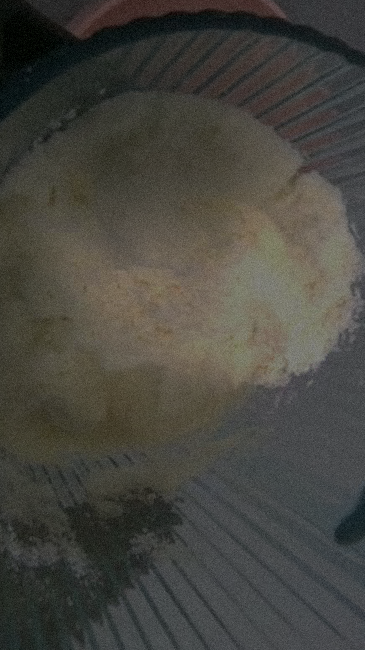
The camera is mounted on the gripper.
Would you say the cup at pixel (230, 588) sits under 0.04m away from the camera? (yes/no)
No
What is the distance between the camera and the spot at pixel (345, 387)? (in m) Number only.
0.117
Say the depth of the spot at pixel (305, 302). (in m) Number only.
0.116
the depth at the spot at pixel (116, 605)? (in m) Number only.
0.095
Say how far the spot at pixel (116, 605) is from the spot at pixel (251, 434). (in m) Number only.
0.044
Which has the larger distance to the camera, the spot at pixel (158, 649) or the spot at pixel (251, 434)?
spot at pixel (251, 434)
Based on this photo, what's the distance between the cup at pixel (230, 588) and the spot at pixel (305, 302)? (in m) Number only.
0.057
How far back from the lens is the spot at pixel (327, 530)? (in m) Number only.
0.108
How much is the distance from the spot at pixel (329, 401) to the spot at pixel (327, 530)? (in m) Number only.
0.025
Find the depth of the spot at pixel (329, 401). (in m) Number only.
0.118
